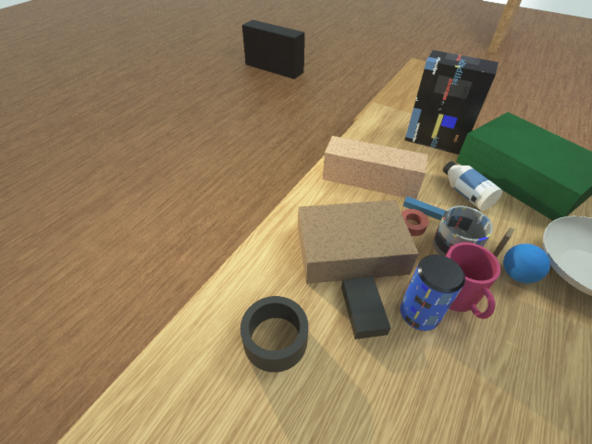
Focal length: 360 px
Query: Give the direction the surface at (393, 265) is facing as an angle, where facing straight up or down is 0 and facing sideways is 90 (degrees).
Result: approximately 90°
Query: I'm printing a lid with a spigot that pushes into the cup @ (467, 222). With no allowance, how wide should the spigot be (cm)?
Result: approximately 7.8 centimeters
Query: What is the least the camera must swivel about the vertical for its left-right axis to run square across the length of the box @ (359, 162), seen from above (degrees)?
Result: approximately 72°
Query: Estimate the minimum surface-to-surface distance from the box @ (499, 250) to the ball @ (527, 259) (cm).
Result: approximately 1.0 centimeters
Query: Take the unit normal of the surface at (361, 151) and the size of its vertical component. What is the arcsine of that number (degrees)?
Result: approximately 90°
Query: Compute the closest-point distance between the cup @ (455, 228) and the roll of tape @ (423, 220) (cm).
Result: approximately 1.9 centimeters
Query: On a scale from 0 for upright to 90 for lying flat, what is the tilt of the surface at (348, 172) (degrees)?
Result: approximately 0°
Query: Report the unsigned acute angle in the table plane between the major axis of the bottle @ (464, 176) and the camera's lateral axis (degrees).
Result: approximately 62°
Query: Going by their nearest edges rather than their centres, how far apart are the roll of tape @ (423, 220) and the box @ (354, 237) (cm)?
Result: approximately 1.4 centimeters
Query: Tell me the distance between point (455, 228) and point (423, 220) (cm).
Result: approximately 6.6 centimeters
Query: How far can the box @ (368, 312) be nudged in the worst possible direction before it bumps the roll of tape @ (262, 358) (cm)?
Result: approximately 7.4 centimeters
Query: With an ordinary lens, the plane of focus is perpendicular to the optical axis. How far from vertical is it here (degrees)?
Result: approximately 47°
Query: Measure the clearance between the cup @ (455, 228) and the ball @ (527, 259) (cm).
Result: approximately 3.7 centimeters
